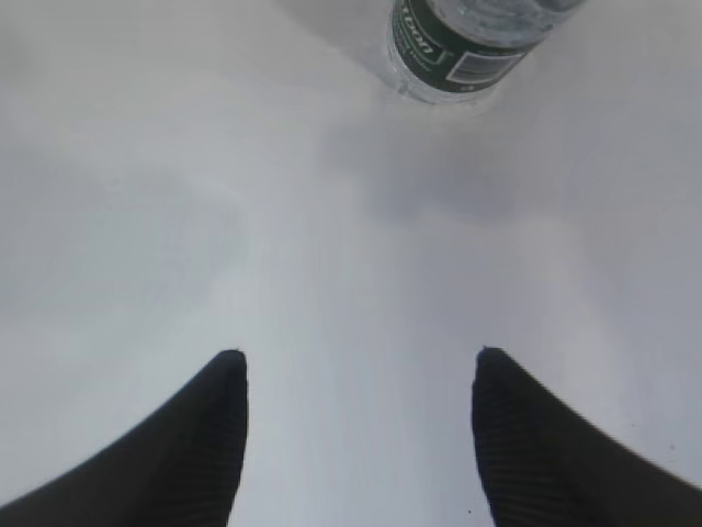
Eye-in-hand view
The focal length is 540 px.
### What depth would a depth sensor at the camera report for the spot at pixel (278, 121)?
about 25.1 cm

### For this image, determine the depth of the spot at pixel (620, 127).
about 26.0 cm

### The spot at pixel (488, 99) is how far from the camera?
about 25.7 cm

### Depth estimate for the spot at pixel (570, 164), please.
about 25.9 cm

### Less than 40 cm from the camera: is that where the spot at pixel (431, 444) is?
yes

